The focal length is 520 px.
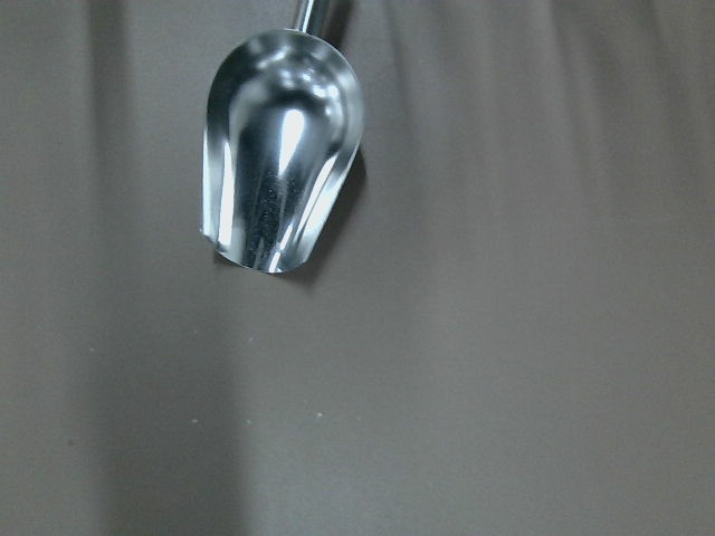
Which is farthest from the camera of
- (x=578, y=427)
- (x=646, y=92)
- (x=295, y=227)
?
(x=646, y=92)

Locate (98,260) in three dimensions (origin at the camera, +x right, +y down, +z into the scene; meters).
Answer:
(-0.169, -0.004, 0.336)

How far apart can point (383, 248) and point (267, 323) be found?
0.091 metres

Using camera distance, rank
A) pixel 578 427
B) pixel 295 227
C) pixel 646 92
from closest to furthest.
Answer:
1. pixel 295 227
2. pixel 578 427
3. pixel 646 92

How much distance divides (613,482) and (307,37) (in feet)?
1.133

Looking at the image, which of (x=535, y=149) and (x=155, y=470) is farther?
(x=535, y=149)

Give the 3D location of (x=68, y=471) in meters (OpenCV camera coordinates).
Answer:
(-0.181, 0.128, 0.321)

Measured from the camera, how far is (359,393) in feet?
1.106

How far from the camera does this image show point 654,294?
14.00 inches

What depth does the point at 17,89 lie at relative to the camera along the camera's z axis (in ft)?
1.126

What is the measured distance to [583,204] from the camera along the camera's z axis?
359 millimetres

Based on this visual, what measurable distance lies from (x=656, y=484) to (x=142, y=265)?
1.212ft

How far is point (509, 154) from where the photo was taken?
35.9 centimetres

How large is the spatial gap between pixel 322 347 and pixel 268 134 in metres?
0.140

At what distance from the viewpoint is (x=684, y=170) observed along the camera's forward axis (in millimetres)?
365

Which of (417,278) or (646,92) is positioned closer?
(417,278)

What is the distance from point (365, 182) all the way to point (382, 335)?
0.104 meters

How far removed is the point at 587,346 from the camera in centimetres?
34.9

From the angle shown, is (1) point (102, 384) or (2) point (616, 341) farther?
(2) point (616, 341)

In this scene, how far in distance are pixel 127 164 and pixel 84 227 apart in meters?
0.050

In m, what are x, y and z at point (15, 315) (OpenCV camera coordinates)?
(-0.220, 0.031, 0.329)

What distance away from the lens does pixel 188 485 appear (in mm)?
325

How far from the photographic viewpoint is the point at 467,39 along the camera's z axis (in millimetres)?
365
